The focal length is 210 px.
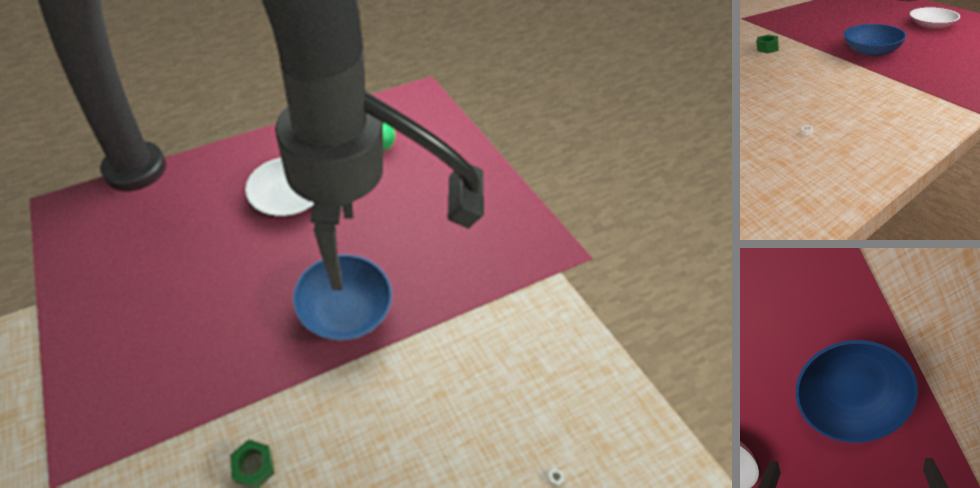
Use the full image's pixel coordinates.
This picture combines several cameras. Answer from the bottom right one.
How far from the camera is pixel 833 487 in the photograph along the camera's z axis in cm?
30.2

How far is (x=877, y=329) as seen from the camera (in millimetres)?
199

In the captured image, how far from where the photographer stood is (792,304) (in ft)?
0.607

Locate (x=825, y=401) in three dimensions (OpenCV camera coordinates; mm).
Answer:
(-37, 36, 223)

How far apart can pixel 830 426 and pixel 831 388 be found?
41 mm

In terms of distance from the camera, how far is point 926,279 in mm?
184

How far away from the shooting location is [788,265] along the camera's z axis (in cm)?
17.1

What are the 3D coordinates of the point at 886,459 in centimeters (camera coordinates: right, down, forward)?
(3.5, 12.3, 28.0)

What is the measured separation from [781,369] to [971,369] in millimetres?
201

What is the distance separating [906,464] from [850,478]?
81 millimetres

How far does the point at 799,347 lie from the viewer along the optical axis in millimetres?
204

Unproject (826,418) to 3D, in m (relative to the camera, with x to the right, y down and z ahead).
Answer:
(-0.036, 0.055, 0.221)

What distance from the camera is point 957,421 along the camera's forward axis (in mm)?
258

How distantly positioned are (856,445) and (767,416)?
116mm

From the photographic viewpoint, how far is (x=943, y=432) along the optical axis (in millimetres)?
262

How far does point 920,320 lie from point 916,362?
4.2 centimetres

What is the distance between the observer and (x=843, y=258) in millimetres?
171

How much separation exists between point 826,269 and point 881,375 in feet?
0.371
